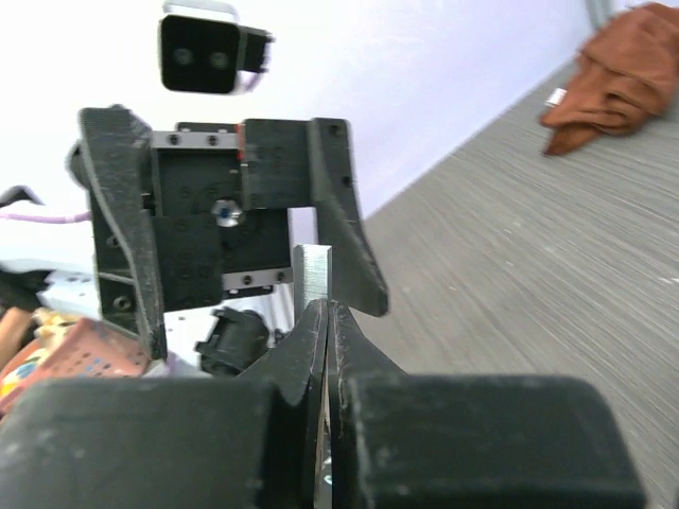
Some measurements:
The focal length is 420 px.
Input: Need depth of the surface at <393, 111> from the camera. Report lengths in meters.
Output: about 0.73 meters
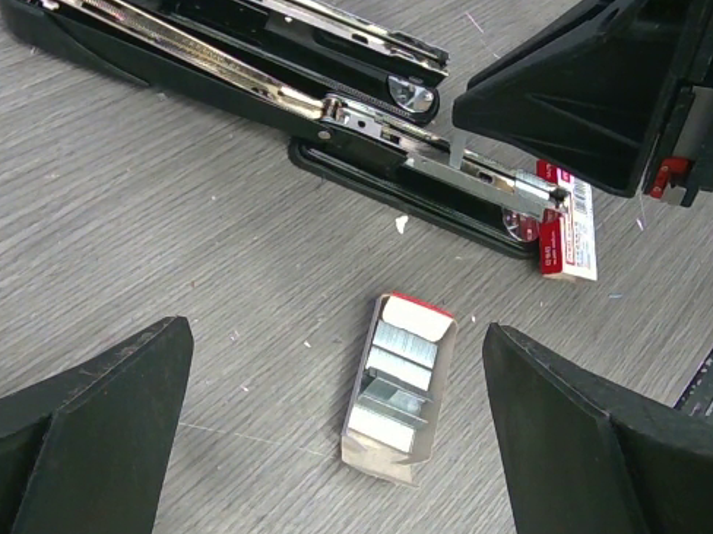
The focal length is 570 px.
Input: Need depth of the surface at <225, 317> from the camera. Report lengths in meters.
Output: about 0.25 meters
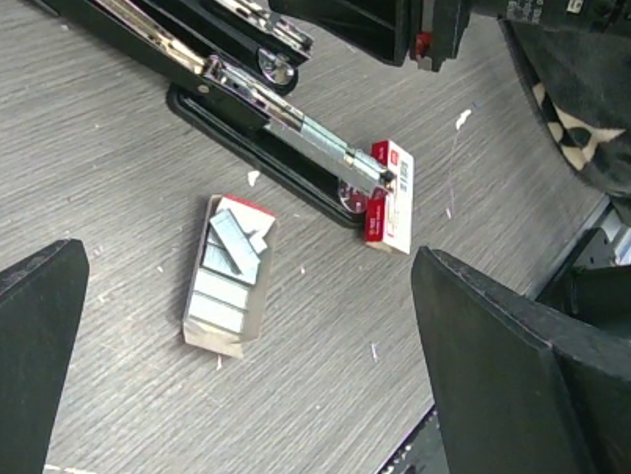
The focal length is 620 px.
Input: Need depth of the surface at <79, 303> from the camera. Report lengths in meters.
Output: about 0.14 meters
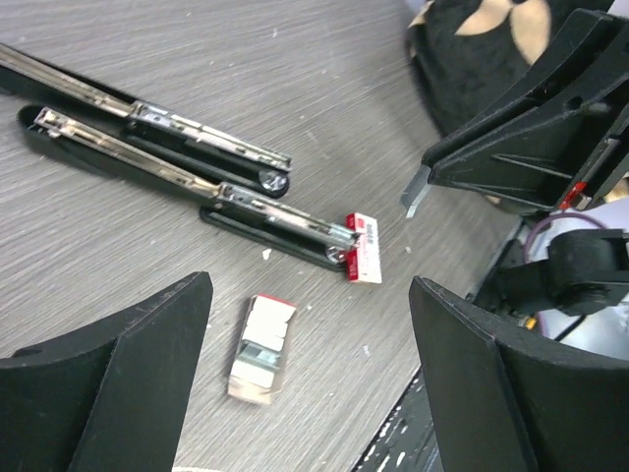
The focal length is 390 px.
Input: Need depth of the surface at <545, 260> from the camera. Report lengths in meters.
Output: about 0.46 meters
